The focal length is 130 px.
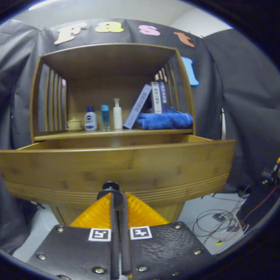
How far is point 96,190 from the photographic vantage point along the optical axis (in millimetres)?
155

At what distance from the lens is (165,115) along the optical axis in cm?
39.1

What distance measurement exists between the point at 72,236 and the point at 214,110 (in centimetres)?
115.1

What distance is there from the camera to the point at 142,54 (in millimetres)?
433

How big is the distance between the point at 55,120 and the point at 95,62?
1.240 ft

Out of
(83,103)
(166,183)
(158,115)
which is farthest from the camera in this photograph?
(83,103)

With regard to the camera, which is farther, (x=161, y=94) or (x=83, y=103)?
(x=83, y=103)

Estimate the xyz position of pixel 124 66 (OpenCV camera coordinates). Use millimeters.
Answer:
(-58, -436, 549)

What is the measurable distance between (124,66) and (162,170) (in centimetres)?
62.1

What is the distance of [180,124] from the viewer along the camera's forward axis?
1.279 ft

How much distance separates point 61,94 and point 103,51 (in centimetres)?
33.1

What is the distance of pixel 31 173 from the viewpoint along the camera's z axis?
13.7 cm

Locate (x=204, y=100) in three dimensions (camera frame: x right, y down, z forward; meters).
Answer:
(0.518, -0.354, 0.863)

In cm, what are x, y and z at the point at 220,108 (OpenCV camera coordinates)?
(72.2, -32.3, 93.0)

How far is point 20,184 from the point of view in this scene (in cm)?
13.5

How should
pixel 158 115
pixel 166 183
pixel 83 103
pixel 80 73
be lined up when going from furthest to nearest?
pixel 83 103
pixel 80 73
pixel 158 115
pixel 166 183

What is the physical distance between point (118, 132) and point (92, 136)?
7.9cm

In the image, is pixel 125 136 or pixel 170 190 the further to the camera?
pixel 125 136

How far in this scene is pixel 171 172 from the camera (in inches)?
6.80

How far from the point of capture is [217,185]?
19.7 centimetres

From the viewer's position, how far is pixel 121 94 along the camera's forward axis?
69.2 centimetres

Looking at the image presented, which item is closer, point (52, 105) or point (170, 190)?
point (170, 190)

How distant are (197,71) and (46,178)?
118.0cm
